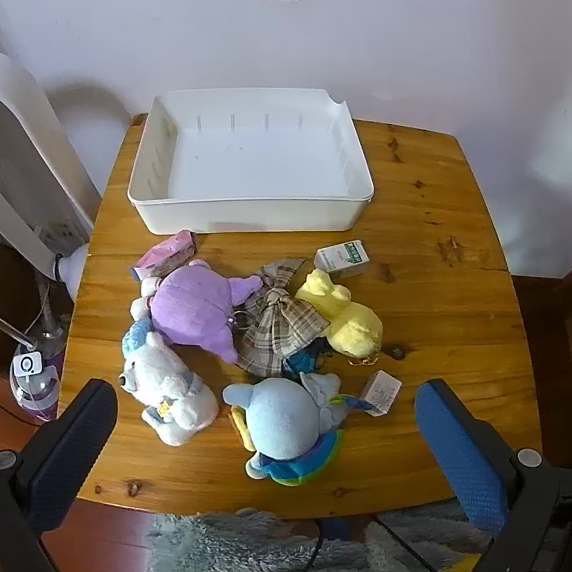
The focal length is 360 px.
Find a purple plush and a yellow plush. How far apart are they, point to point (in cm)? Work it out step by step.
Purple plush: pixel (191, 304), depth ≈ 36.5 cm
Yellow plush: pixel (353, 331), depth ≈ 35.3 cm
Offset in the image plane ≈ 16.7 cm
Depth offset = 36.5 - 35.3 = 1.2 cm
Distance = √(offset in the image plane² + depth offset²) = √(16.7² + 1.2²) = 16.7 cm
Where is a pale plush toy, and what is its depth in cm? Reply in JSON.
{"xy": [181, 404], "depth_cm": 32.0}
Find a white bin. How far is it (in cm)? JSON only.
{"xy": [224, 160], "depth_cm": 53.4}
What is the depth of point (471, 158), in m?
0.68
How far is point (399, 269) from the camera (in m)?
0.46
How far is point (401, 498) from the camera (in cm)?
32.6
